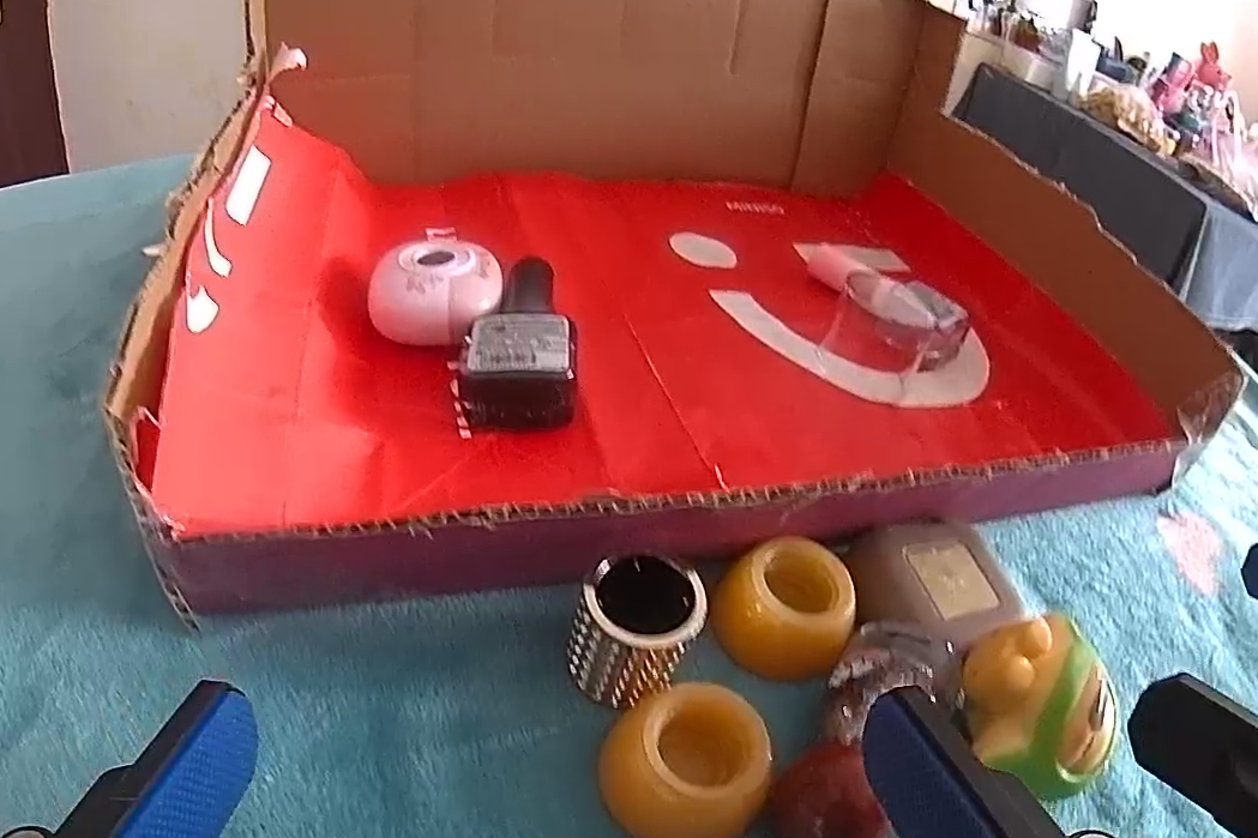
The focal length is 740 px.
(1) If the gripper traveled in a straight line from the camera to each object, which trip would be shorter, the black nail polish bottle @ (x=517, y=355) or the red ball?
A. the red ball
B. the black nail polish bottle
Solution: A. the red ball
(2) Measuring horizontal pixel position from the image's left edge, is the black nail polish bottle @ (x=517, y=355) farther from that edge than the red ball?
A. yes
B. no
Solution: B. no
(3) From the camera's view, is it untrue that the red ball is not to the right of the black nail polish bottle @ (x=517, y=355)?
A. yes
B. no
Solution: A. yes
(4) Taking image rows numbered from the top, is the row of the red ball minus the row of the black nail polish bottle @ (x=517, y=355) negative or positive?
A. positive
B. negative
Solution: A. positive
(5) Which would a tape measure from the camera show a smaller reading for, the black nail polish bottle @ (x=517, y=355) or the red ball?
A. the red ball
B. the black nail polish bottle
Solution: A. the red ball
